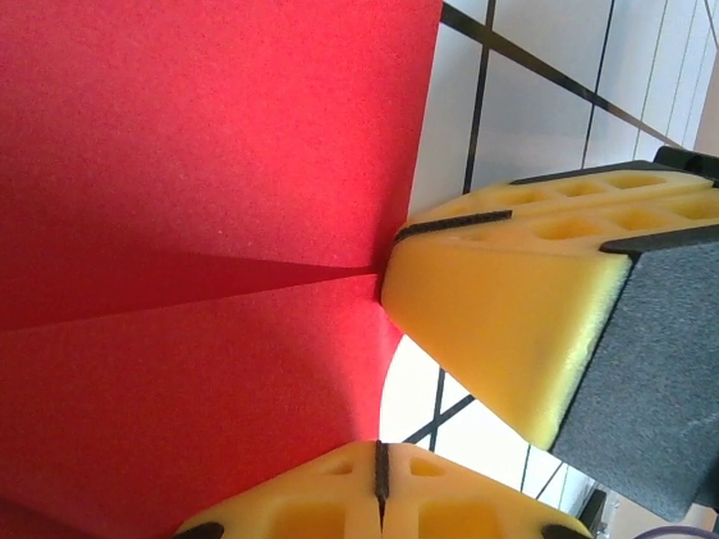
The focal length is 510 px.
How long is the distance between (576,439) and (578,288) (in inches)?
1.06

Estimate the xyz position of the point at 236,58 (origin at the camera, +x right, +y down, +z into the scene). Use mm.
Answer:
(-16, -27, 67)

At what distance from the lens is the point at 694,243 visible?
0.231 feet

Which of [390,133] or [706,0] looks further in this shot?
[706,0]

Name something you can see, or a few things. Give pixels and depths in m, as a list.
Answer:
- sheet [184,167]: 0.064 m

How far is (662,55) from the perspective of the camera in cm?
28.1

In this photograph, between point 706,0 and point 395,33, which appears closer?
point 395,33

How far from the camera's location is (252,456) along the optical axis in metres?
0.08

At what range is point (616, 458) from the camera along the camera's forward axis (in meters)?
0.08

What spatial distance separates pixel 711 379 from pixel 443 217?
5.3cm

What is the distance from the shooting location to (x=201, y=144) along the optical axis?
0.215 ft

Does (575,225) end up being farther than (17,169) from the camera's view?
Yes

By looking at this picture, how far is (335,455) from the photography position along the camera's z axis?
8.3 centimetres

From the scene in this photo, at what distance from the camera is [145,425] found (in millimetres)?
64

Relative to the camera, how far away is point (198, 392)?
0.07 meters

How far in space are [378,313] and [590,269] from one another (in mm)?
44

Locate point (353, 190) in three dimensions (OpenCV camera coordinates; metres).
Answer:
(-0.001, -0.014, 0.090)

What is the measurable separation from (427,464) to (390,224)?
1.79 inches
